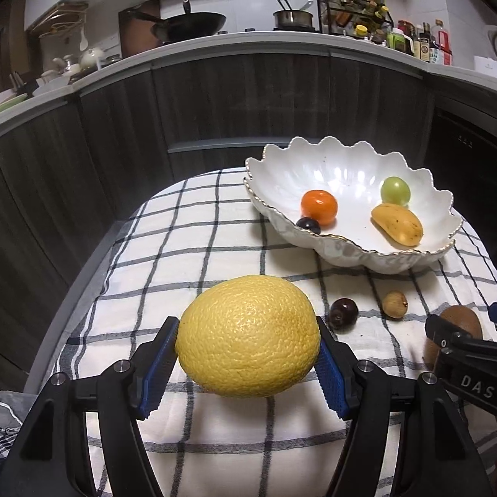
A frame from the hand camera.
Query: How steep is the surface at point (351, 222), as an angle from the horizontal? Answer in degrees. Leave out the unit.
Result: 2
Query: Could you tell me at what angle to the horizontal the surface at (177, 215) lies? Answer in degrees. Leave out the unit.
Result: 0
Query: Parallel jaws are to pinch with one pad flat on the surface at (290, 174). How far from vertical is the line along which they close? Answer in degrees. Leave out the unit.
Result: 50
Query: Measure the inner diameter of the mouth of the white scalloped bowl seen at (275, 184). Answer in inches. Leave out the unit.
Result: 11
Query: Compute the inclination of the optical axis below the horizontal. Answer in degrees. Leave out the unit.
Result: 42
